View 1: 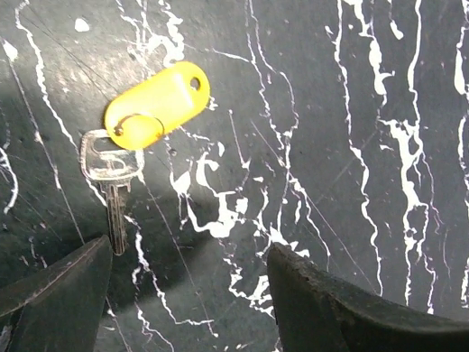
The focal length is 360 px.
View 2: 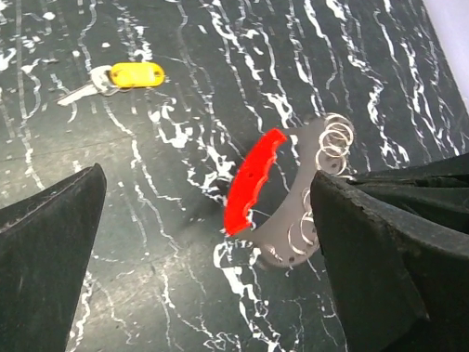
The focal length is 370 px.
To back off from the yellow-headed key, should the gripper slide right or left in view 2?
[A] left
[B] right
[B] right
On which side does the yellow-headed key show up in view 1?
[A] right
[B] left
[B] left
